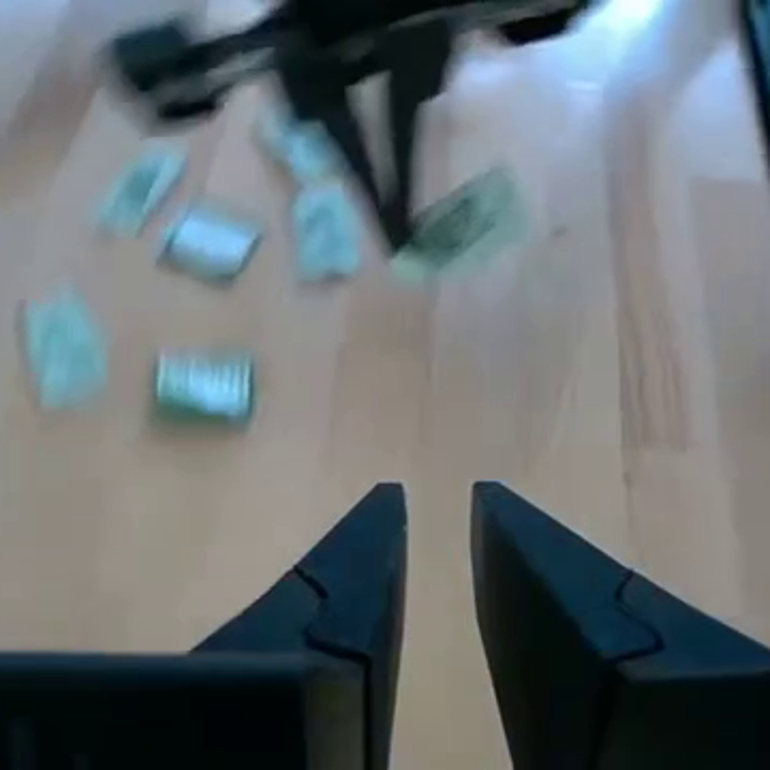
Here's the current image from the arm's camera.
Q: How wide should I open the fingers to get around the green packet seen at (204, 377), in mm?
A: Something like 48 mm.
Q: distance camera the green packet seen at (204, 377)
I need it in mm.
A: I'd estimate 346 mm.
